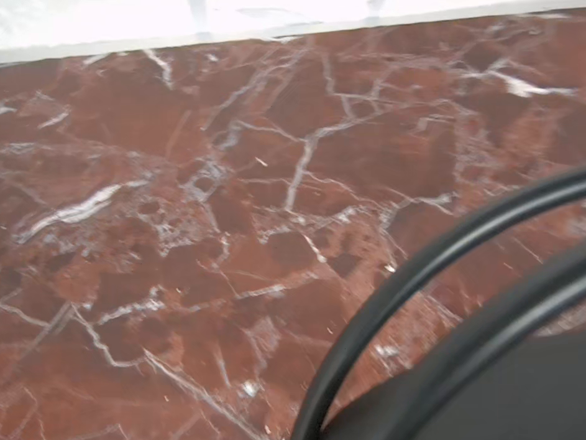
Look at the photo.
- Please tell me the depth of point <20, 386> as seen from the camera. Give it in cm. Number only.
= 32.5
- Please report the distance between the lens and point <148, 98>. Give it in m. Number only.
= 0.464
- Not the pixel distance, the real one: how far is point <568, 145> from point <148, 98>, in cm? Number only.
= 43.0
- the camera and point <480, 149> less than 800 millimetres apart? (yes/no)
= yes
